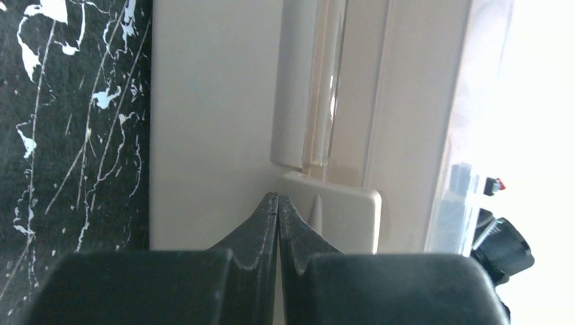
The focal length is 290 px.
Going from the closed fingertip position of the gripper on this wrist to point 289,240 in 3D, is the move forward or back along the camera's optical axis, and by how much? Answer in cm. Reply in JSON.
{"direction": "back", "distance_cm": 6.5}

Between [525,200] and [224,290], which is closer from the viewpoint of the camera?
[224,290]

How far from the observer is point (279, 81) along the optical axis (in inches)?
6.23

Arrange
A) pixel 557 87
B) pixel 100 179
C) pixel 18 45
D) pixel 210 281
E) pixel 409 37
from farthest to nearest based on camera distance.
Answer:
pixel 557 87, pixel 100 179, pixel 409 37, pixel 18 45, pixel 210 281

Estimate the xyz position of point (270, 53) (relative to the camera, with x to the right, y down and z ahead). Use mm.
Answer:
(-7, -61, 159)

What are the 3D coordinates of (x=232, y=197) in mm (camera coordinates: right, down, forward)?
(-30, 19, 176)

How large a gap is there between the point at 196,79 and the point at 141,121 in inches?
1.96

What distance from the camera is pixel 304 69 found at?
0.152m

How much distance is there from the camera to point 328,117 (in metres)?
0.157

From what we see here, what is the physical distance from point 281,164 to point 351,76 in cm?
5.9

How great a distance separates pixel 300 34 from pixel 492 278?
0.442 metres

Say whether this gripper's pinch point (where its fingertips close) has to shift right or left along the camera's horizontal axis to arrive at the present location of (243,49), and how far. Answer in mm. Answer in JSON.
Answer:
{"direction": "left", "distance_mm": 19}

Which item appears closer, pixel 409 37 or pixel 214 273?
pixel 214 273

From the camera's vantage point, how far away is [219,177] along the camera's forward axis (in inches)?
6.96

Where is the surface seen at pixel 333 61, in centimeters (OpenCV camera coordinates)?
(2.7, -5.4, 15.3)

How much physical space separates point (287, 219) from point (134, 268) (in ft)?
0.245

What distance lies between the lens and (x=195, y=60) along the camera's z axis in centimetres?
17.3

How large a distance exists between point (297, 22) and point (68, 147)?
5.03 inches

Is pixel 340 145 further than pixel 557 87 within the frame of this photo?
No

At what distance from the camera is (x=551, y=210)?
0.661m

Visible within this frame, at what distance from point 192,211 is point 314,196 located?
85mm

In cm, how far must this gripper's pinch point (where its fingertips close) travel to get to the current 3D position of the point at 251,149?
3.6

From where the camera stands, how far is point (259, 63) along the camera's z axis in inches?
6.34

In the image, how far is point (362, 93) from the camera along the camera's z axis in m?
0.151

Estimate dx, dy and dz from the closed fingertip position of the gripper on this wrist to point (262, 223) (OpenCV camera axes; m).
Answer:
(-0.004, 0.002, -0.050)

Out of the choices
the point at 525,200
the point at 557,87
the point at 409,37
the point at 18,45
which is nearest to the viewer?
the point at 18,45

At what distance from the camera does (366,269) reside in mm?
33
